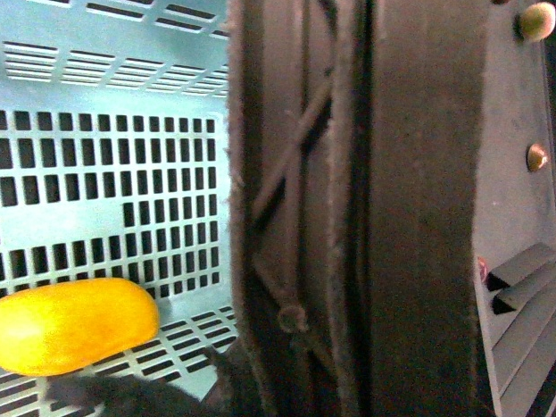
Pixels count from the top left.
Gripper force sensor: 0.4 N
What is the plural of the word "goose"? The plural of "goose" is "geese".
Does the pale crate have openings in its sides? Yes, its sides are full of small slots.
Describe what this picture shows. A thick dark brown part fills the middle of a close-up view, with a yellow-orange object in a pale slotted crate to its left and a grey surface holding a few small brownish objects to its right.
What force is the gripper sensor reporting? 0.4 N
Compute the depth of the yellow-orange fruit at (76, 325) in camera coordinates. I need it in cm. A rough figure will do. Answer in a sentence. The distance between the lens and the yellow-orange fruit at (76, 325) is 25 cm.
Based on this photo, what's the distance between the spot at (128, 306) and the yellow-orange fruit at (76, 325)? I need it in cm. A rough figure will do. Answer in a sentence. Going straight from the spot at (128, 306) to the yellow-orange fruit at (76, 325) covers 4 cm.
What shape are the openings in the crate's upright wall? They are rectangular.
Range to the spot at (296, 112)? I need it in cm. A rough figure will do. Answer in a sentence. The picture puts the spot at (296, 112) at a depth of 7 cm.
